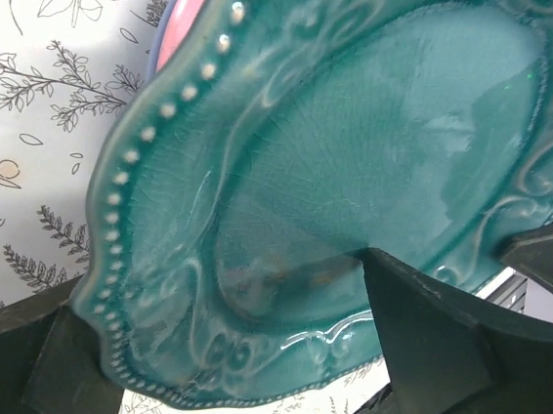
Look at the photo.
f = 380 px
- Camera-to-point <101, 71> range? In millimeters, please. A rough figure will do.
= 161
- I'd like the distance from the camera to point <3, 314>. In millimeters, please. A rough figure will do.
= 78
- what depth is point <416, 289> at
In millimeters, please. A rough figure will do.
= 98
